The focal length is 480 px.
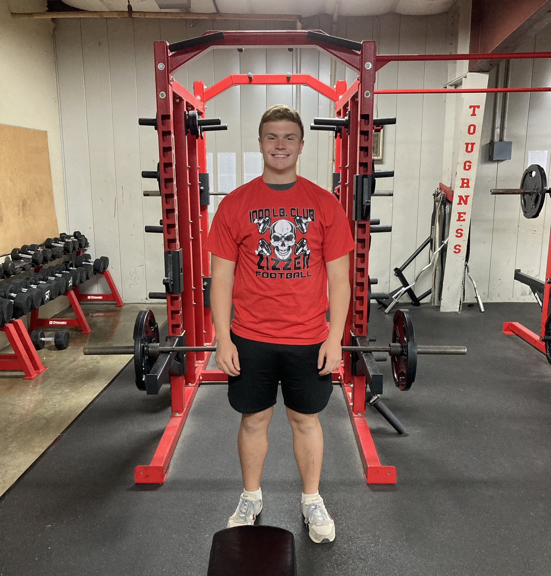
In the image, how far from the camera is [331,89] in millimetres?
2658

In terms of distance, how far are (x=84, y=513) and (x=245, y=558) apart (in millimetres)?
861

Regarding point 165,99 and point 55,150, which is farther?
point 55,150

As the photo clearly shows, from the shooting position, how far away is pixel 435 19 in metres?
3.93

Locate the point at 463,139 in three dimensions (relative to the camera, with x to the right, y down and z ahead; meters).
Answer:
(1.42, -1.11, 3.64)

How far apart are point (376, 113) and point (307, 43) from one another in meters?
2.47

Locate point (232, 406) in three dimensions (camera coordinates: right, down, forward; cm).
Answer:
(-12, 34, 138)

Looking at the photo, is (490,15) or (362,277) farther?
(490,15)

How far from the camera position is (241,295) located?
133cm

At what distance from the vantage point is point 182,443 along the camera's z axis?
2.05m

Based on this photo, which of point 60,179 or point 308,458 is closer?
point 308,458

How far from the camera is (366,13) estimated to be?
151 inches

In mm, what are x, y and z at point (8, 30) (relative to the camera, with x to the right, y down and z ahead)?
(-1856, -1791, 3369)

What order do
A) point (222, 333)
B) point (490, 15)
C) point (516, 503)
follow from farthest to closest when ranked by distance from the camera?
point (490, 15) → point (516, 503) → point (222, 333)

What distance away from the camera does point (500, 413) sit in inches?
91.5

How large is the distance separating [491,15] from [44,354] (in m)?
3.70

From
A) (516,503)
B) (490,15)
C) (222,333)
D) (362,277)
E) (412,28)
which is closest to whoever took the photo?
(222,333)

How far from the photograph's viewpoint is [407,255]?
4.32 metres

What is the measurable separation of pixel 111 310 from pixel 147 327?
2547mm

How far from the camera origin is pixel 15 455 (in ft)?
6.50

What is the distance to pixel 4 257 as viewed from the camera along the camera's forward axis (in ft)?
10.6

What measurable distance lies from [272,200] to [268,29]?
3374 millimetres

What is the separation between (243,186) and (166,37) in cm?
325
